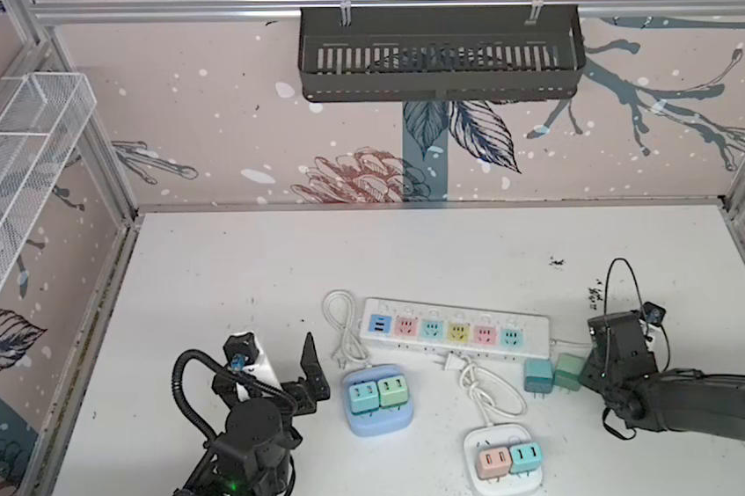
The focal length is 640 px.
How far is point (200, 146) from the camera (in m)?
1.181
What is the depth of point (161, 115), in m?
1.123
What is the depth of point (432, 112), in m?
1.132
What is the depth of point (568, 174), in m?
1.227
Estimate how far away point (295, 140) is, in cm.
116.1
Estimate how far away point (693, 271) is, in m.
1.144
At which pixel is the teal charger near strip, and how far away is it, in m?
(539, 376), 0.970 m
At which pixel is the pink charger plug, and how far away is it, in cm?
(493, 463), 83.0 cm
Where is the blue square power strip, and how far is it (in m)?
(393, 421), 0.931 m
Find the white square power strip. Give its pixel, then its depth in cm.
(502, 459), 83.2 cm
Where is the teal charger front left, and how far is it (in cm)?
(363, 396), 89.4 cm
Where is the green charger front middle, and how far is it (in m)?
(390, 391), 0.904 m
